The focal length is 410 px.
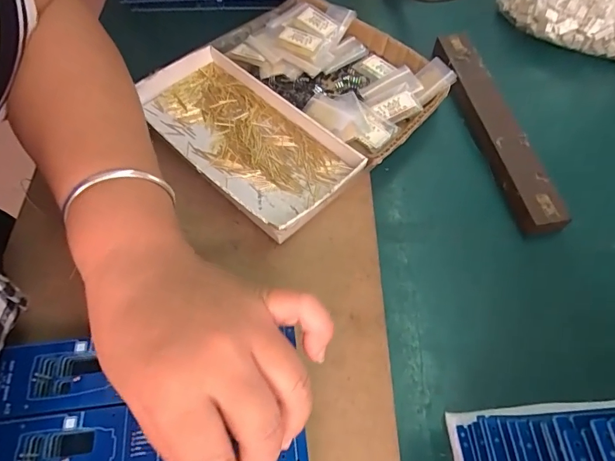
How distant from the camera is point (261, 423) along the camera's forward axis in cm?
17.3

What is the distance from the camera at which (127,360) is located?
0.179 meters

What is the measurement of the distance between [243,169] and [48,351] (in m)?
0.175

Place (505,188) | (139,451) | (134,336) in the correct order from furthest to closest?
(505,188), (139,451), (134,336)

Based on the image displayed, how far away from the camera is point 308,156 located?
0.332 metres

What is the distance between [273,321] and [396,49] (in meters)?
0.283

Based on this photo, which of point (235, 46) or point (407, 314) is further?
point (235, 46)

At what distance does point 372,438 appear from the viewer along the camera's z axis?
9.39 inches

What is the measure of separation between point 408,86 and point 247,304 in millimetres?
246

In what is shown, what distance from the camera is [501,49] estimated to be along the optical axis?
17.46 inches

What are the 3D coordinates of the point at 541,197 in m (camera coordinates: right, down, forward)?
(0.171, -0.024, 0.303)

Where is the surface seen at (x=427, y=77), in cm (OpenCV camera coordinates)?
(10.0, -12.7, 34.6)

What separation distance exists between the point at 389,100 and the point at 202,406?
274 millimetres

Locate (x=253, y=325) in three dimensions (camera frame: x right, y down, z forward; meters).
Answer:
(-0.024, 0.043, 0.188)

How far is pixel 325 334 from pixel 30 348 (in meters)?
0.177

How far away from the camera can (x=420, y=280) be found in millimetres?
288

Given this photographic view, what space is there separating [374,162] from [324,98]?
0.260ft

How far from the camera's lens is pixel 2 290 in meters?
0.203

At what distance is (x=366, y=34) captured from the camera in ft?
1.230

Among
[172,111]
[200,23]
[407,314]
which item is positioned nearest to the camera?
[407,314]

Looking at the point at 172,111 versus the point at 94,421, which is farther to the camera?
the point at 172,111

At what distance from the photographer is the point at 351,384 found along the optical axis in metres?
0.253

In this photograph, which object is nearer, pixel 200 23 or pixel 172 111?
pixel 172 111
